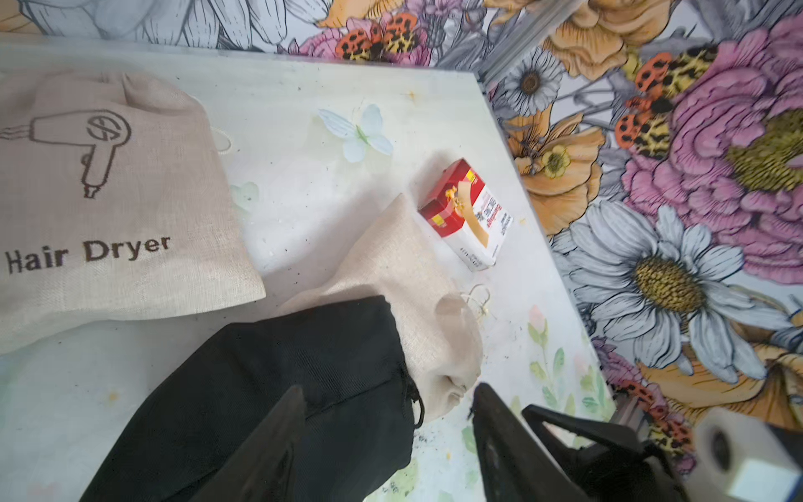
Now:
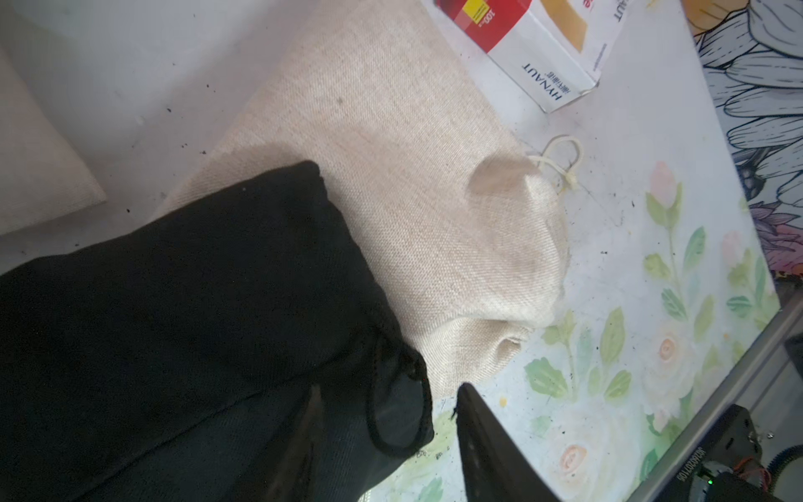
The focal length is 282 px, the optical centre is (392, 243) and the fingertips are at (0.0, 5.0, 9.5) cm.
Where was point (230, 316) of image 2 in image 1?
[337, 360]
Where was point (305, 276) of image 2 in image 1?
[372, 344]
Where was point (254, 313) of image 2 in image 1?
[348, 359]
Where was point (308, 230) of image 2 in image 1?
[381, 324]
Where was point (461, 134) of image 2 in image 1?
[432, 284]
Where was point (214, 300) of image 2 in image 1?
[331, 352]
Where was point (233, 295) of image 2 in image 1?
[339, 350]
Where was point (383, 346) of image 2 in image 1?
[401, 381]
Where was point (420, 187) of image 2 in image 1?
[418, 308]
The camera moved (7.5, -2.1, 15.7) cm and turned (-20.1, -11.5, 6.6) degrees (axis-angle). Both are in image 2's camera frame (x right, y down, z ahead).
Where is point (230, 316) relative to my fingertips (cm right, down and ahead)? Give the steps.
Match in image 1: (337, 360)
Lens distortion: small
Corrected for the turn = (337, 360) rotated by (20.1, 11.5, -6.6) degrees = (404, 256)
Parallax in x = 404 - 230 = 174 px
Pixels from centre = 404 - 392 = 12 px
Depth = (focal length * move right - pixels from centre * move ahead) / parallax = (282 * 7.5 - 12 * 15.7) / 174 = (2115 - 188.4) / 174 = 1926.6 / 174 = 11.1 cm
Right of the camera ≈ -6.4 cm
Down from the camera ≈ 2.7 cm
From the fingertips = (right, down, depth) - fingertips = (-6.4, 2.7, 11.1) - (0.0, 5.0, 9.5) = (-6.4, -2.3, 1.6) cm
Between the fingers? no
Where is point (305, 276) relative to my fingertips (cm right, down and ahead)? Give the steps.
Match in image 1: (372, 344)
Lens distortion: small
Corrected for the turn = (372, 344) rotated by (20.1, 11.5, -6.6) degrees = (434, 240)
Parallax in x = 434 - 305 = 129 px
Pixels from centre = 434 - 392 = 42 px
Depth = (focal length * move right - pixels from centre * move ahead) / parallax = (282 * 7.5 - 42 * 15.7) / 129 = (2115 - 659.4) / 129 = 1455.6 / 129 = 11.3 cm
Right of the camera = (x - centre x) * depth / focal length = (305 - 392) * 11.3 / 282 = -3.5 cm
Down from the camera = (y - centre y) * depth / focal length = (276 - 243) * 11.3 / 282 = 1.3 cm
From the fingertips = (right, down, depth) - fingertips = (-3.5, 1.3, 11.3) - (0.0, 5.0, 9.5) = (-3.5, -3.7, 1.8) cm
Between the fingers? no
